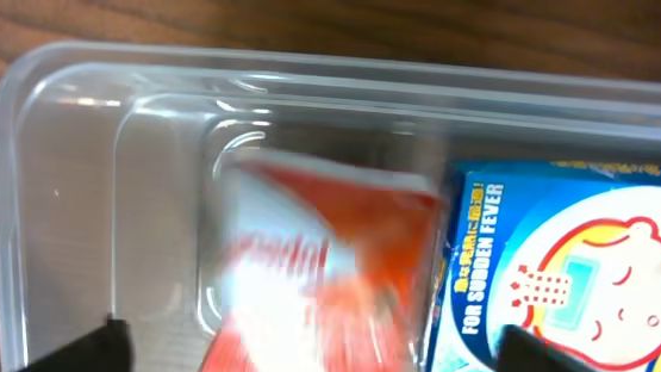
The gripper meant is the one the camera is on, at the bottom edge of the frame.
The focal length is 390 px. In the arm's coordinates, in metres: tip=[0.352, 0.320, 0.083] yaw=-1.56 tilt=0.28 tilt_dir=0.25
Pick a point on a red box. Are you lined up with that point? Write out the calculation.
Red box: pixel (317, 286)
Going straight down, the gripper lands at: (323, 281)
Offset right in the image ~ -0.002 m
Offset up in the image ~ -0.003 m
Image right, in the arm's axes = (cos(yaw), sin(yaw)) = (cos(-1.56), sin(-1.56)) = (0.011, -1.000)
Image up, in the arm's axes = (-sin(yaw), cos(yaw)) = (1.000, 0.011)
Move = offset right * image right + offset up * image up = -0.002 * (0.011, -1.000) + (-0.003) * (1.000, 0.011) = (-0.003, 0.002) m
New position = tip + move = (0.352, 0.320) + (-0.003, 0.002) = (0.349, 0.322) m
Length of the move = sqrt((-0.003)**2 + 0.002**2) = 0.004 m
Lined up (within 0.02 m)? 0.004 < 0.02, so yes
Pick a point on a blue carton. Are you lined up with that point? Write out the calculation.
Blue carton: pixel (580, 262)
Going straight down, the gripper lands at: (323, 281)
Offset right in the image ~ 0.096 m
Offset up in the image ~ 0.009 m
Image right, in the arm's axes = (cos(yaw), sin(yaw)) = (cos(-1.56), sin(-1.56)) = (0.011, -1.000)
Image up, in the arm's axes = (-sin(yaw), cos(yaw)) = (1.000, 0.011)
Move = offset right * image right + offset up * image up = 0.096 * (0.011, -1.000) + 0.009 * (1.000, 0.011) = (0.010, -0.096) m
New position = tip + move = (0.352, 0.320) + (0.010, -0.096) = (0.362, 0.224) m
Length of the move = sqrt(0.010**2 + (-0.096)**2) = 0.097 m
Lined up (within 0.02 m)? 0.097 >= 0.02, so no
